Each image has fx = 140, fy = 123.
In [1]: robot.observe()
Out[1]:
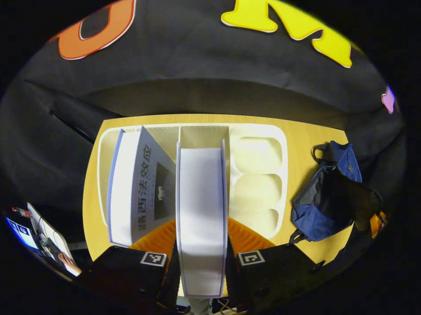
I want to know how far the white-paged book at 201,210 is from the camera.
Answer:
Around 0.099 metres.
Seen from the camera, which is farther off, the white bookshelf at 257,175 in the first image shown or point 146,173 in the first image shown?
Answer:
The white bookshelf at 257,175 in the first image shown.
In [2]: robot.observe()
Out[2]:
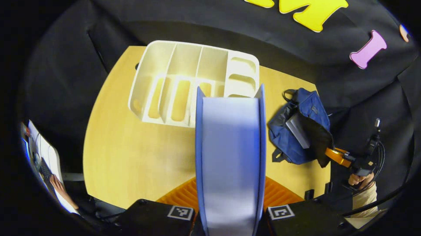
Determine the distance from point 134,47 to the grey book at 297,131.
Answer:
Around 0.857 metres.
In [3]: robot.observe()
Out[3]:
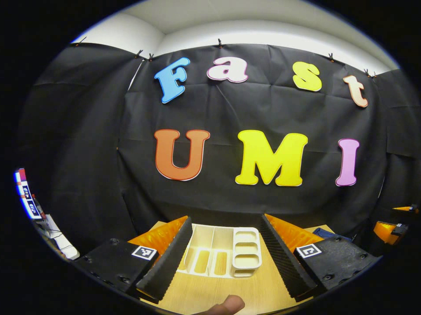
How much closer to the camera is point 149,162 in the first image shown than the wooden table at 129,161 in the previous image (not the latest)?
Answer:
0.194 metres.
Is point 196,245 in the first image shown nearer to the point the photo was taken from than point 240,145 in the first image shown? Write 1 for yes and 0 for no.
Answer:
1
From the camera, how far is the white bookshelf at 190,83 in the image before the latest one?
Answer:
Around 0.500 metres.
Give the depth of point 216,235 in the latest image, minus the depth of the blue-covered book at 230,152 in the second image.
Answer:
0.408 metres.
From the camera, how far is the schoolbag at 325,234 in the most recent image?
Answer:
Around 0.406 metres.
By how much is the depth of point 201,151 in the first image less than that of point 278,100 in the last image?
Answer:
0.452 metres.
